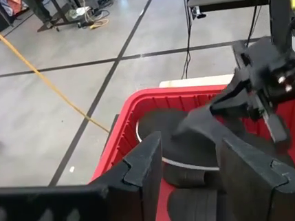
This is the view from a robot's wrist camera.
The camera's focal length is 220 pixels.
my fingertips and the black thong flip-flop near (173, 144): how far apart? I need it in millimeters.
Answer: 225
